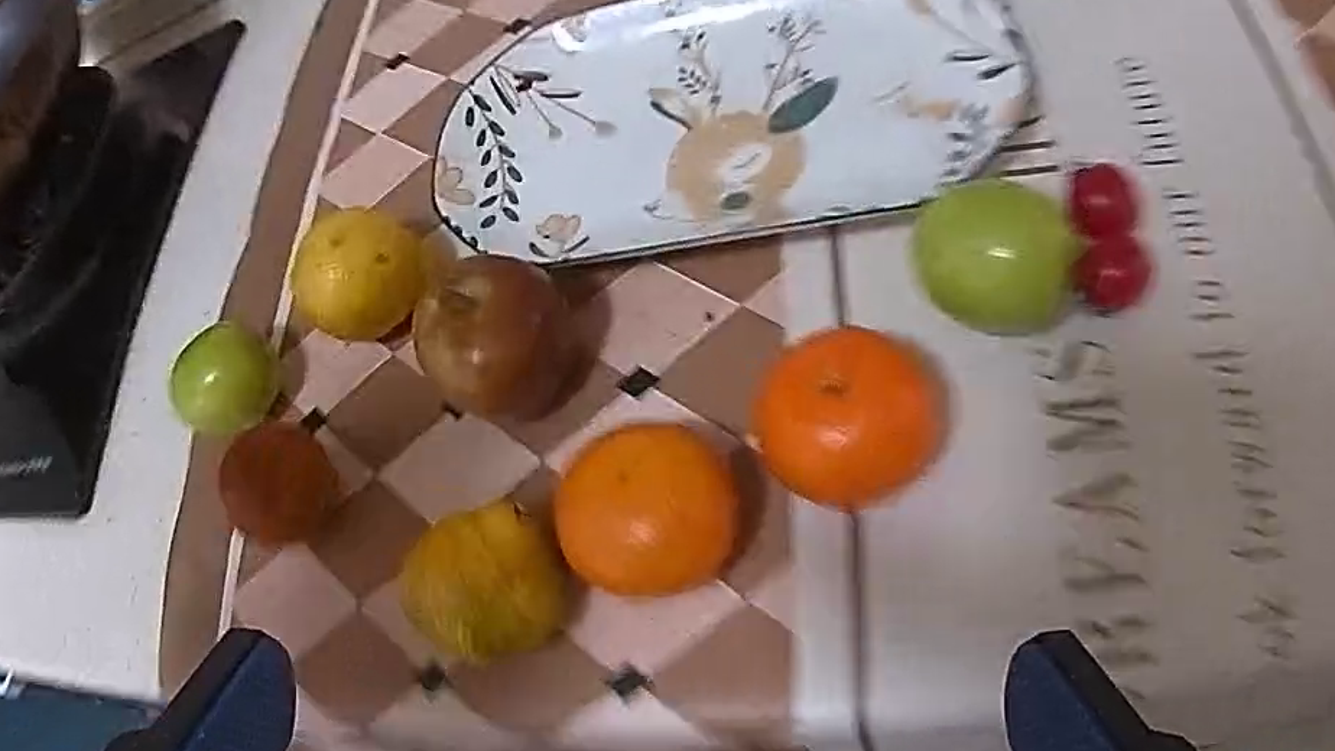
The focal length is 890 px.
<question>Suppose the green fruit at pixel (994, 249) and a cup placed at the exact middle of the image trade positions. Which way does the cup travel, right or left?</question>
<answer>right</answer>
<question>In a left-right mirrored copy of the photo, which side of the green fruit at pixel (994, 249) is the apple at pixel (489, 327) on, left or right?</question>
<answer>right</answer>
